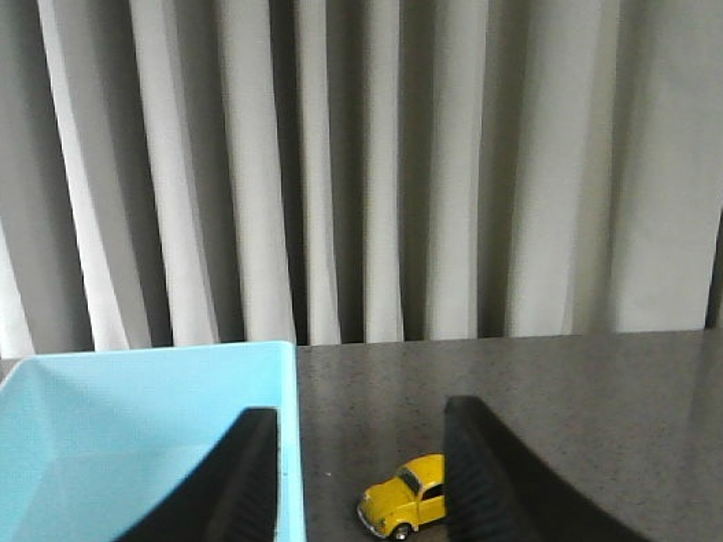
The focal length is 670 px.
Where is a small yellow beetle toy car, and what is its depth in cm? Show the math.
Location: (399, 505)
Opposite edges: (394, 476), (423, 524)
Apparent size = sqrt((423 - 394)^2 + (524 - 476)^2) = 56 px
Physical size: about 4.4 cm
Depth = focal length * physical size / apparent size = 670 * 4.4 / 56 = 52.6 cm
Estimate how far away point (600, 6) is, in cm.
71.9
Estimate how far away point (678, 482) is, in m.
0.581
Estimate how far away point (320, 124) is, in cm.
75.6
